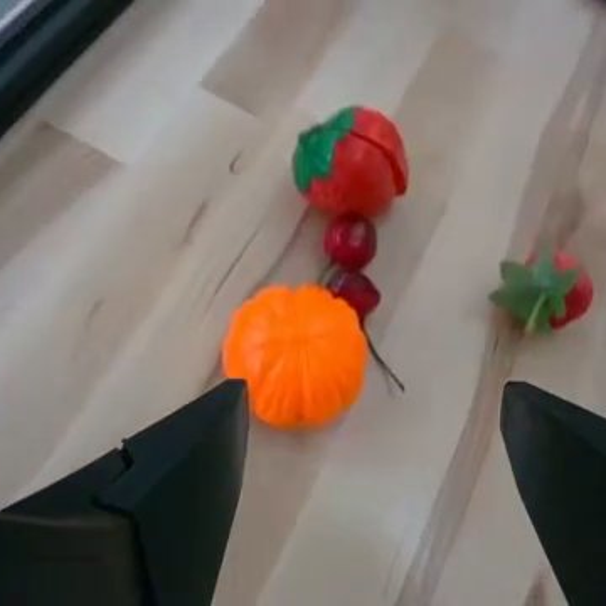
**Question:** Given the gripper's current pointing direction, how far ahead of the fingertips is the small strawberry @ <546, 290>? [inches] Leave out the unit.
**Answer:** 4.3

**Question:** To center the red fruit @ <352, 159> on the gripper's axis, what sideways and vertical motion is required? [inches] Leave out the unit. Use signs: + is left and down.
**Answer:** (0.0, -1.5)

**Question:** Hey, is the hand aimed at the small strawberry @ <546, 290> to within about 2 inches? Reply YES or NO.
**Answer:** NO

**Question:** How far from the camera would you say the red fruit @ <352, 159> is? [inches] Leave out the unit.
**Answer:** 8.3

